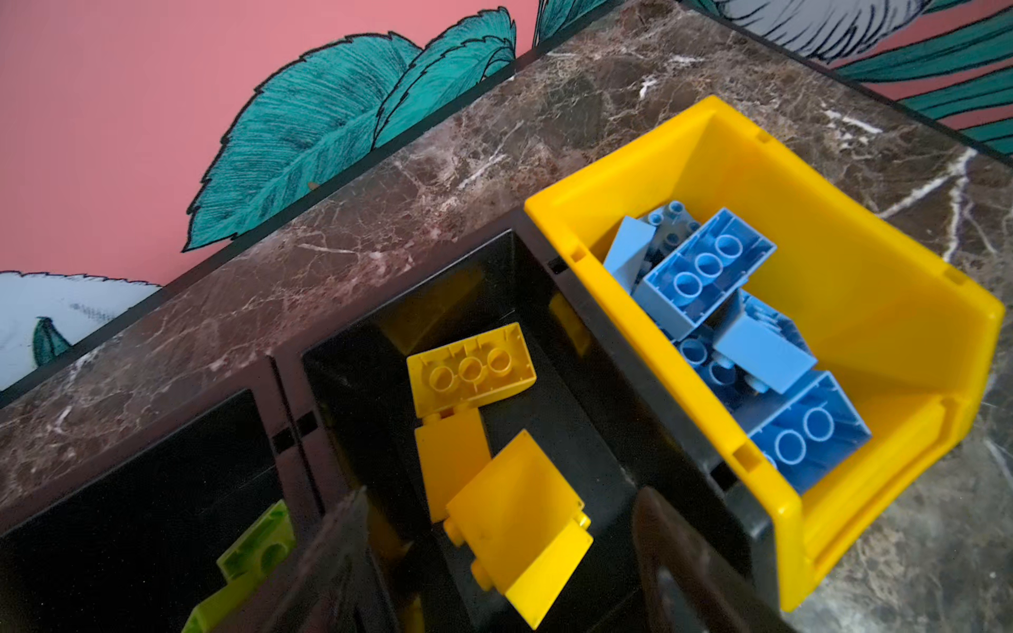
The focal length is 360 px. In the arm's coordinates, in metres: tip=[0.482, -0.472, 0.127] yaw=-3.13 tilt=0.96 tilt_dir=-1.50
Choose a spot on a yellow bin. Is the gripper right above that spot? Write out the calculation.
Yellow bin: at (895, 319)
Going straight down, the gripper lands at: (501, 510)
Gap right in the picture: about 0.173 m
Gap up in the picture: about 0.067 m
Picture right, in the arm's axes = (cos(yaw), sin(yaw)) = (cos(-3.13), sin(-3.13)) = (-1.000, -0.012)
Picture up, in the arm's axes = (-sin(yaw), cos(yaw)) = (0.012, -1.000)
Move = gap right * picture right + gap up * picture up = 0.173 * (-1.000, -0.012) + 0.067 * (0.012, -1.000) = (-0.172, -0.069) m
Target = tip + move = (0.482, -0.472) + (-0.172, -0.069) = (0.310, -0.541) m
Distance to move = sqrt((-0.172)^2 + (-0.069)^2) = 0.185 m
Lined up (within 0.02 m)? 0.185 >= 0.02, so no
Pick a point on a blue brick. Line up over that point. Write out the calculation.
Blue brick: at (715, 260)
Going straight down, the gripper lands at: (501, 510)
Gap right in the picture: about 0.108 m
Gap up in the picture: about 0.102 m
Picture right, in the arm's axes = (cos(yaw), sin(yaw)) = (cos(-3.13), sin(-3.13)) = (-1.000, -0.012)
Picture up, in the arm's axes = (-sin(yaw), cos(yaw)) = (0.012, -1.000)
Move = gap right * picture right + gap up * picture up = 0.108 * (-1.000, -0.012) + 0.102 * (0.012, -1.000) = (-0.107, -0.103) m
Target = tip + move = (0.482, -0.472) + (-0.107, -0.103) = (0.375, -0.575) m
Distance to move = sqrt((-0.107)^2 + (-0.103)^2) = 0.149 m
Lined up before moving (within 0.02 m)? 0.149 >= 0.02, so no
